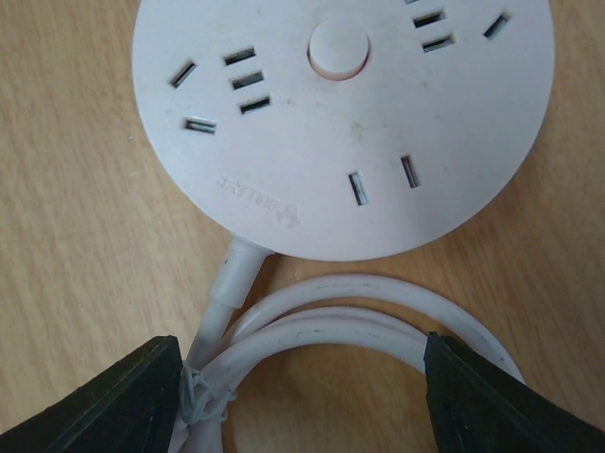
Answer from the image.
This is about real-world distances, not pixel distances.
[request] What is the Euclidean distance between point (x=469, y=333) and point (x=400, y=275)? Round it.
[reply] 1 inch.
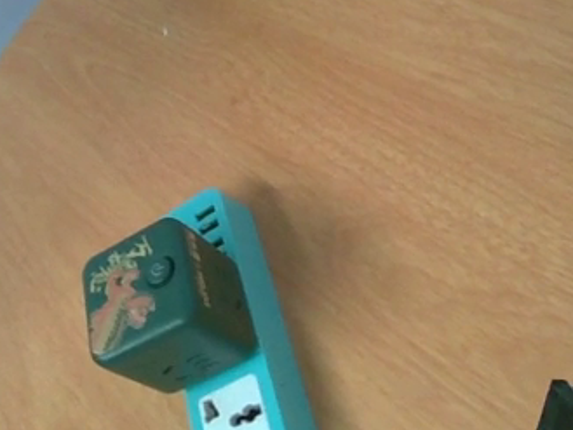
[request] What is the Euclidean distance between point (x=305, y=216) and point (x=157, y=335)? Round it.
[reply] 5 inches.
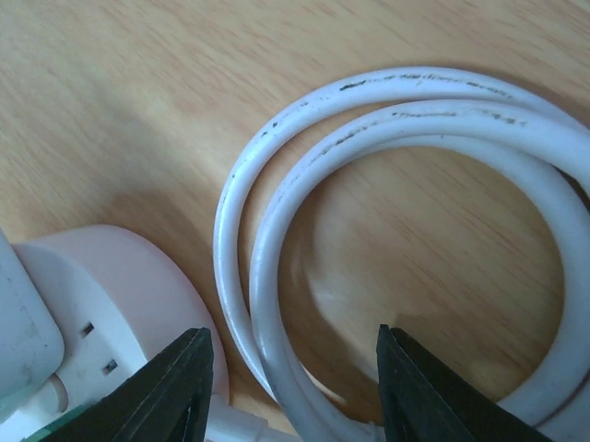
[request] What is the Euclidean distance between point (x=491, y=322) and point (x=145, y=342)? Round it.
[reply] 3 inches.
